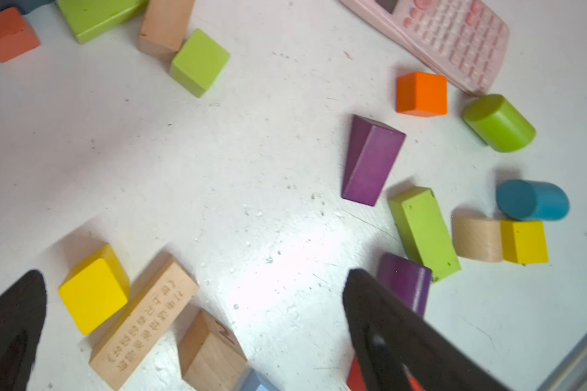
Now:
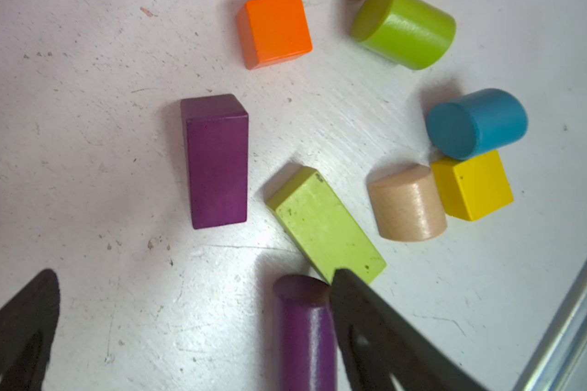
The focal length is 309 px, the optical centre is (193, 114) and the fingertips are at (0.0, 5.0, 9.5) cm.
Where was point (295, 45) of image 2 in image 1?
[437, 108]
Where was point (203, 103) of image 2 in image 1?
[370, 121]
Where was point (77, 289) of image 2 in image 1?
[263, 206]
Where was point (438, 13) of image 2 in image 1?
[526, 123]
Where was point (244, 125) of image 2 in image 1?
[400, 141]
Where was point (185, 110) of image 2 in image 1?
[355, 121]
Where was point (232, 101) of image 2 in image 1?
[388, 126]
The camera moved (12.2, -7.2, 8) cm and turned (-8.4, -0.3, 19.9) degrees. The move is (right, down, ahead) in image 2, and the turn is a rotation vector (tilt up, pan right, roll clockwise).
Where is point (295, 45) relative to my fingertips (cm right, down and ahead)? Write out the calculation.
In image 1: (437, 108)
Lens distortion: small
With the camera's turn undone = (437, 108) rotated by (8.4, 0.3, -19.9) degrees = (423, -24)
Shift in x = 423 - 295 = 128 px
Pixels from centre = 423 - 193 = 230 px
Depth = (focal length · move right - pixels from centre · move ahead) / shift = (309 · 12.2 - 230 · 8) / 128 = (3769.8 - 1840) / 128 = 1929.8 / 128 = 15.1 cm
Right of the camera ≈ 5.0 cm
Down from the camera ≈ -3.2 cm
From the fingertips = (right, down, depth) - fingertips = (5.0, -3.2, 15.1) - (0.0, 5.0, 9.5) = (5.0, -8.2, 5.6) cm
Between the fingers? no
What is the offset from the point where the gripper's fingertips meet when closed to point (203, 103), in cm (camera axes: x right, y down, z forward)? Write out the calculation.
In image 1: (370, 121)
Lens distortion: small
With the camera's turn undone = (370, 121) rotated by (8.4, 0.3, -19.9) degrees = (360, 14)
Shift in x = 360 - 203 = 157 px
Pixels from centre = 360 - 193 = 167 px
Depth = (focal length · move right - pixels from centre · move ahead) / shift = (309 · 12.2 - 167 · 8) / 157 = (3769.8 - 1336) / 157 = 2433.8 / 157 = 15.5 cm
Right of the camera = (x - centre x) · depth / focal length = (203 - 193) · 15.5 / 309 = 0.5 cm
Down from the camera = (y - centre y) · depth / focal length = (103 - 114) · 15.5 / 309 = -0.6 cm
From the fingertips = (right, down, depth) - fingertips = (0.5, -0.6, 15.5) - (0.0, 5.0, 9.5) = (0.5, -5.6, 6.0) cm
Between the fingers? no
